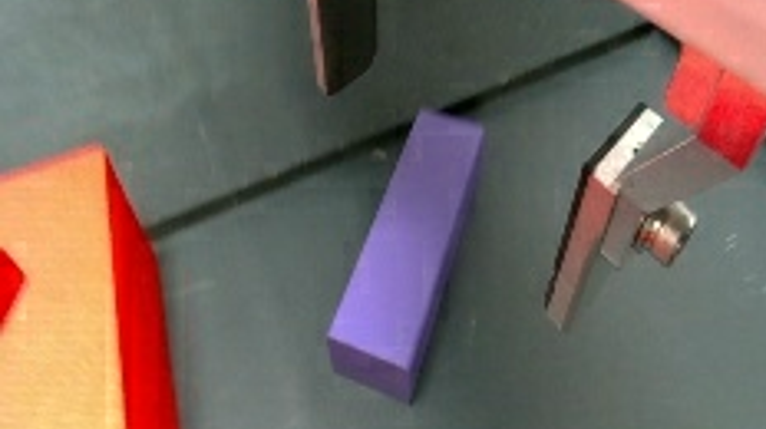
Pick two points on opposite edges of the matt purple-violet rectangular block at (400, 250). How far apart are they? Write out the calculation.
Physical size: about 3.3 cm
Opposite edges: (367, 240), (449, 265)
Apparent size = sqrt((449 - 367)^2 + (265 - 240)^2) = 86 px
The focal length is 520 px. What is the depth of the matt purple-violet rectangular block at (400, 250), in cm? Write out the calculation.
Depth = focal length * physical size / apparent size = 520 * 3.3 / 86 = 20.0 cm
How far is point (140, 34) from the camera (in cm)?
21.8
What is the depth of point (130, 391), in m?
0.150
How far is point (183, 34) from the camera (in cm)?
22.3
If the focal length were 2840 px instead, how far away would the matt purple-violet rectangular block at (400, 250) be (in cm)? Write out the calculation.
Depth = focal length * physical size / apparent size = 2840 * 3.3 / 86 = 109.0 cm
